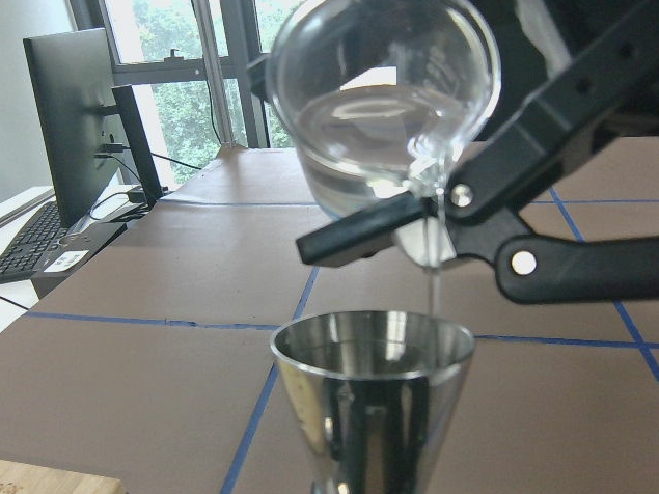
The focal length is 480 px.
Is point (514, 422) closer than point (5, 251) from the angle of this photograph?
Yes

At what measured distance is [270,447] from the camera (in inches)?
17.65

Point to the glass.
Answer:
(382, 102)

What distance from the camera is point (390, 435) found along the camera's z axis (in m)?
0.175

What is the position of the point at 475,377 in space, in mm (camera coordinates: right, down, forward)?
(153, 137, 505)

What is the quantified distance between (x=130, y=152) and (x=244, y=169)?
0.887ft

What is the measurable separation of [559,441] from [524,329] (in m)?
0.161

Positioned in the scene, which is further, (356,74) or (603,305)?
(603,305)

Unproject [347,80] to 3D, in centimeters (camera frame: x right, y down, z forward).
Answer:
(0.5, -4.6, 13.4)

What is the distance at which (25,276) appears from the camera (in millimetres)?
993

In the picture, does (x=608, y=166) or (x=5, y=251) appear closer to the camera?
(x=608, y=166)

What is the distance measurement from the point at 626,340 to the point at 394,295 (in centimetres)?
27.3

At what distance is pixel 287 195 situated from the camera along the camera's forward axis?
40.13 inches

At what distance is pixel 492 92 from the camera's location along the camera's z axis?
113mm

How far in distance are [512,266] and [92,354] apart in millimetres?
599

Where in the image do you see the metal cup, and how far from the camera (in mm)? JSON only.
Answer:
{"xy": [372, 404], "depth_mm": 168}

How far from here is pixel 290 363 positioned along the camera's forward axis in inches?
6.95

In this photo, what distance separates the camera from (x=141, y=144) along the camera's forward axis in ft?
3.542

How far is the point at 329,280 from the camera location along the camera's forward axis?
0.702 meters
